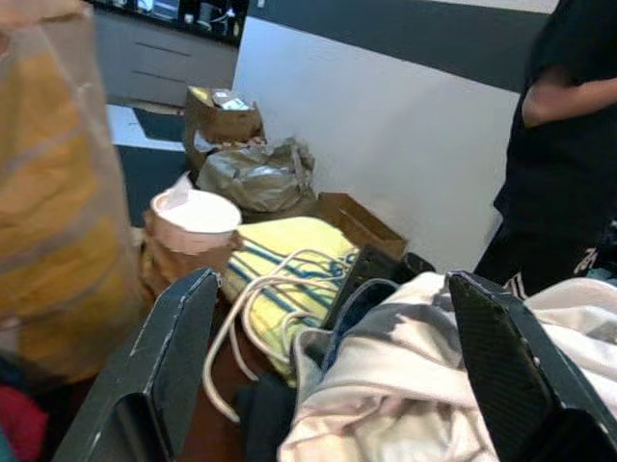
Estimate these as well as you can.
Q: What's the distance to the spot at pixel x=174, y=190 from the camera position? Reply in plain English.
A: Its depth is about 364 mm.
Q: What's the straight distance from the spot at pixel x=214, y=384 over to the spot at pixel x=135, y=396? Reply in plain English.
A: The distance is about 311 mm.
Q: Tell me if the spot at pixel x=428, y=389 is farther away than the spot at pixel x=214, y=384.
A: no
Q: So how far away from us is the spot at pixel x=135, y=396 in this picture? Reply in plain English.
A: Estimated at 64 mm.
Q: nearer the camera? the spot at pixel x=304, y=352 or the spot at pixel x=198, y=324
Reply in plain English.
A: Should be the spot at pixel x=198, y=324.
